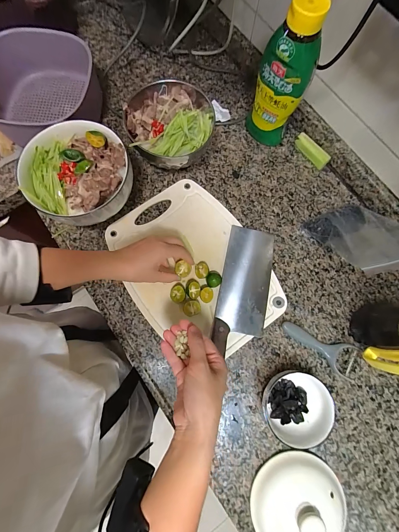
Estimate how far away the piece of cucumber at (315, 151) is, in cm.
54.5
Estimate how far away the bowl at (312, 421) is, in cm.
42.4
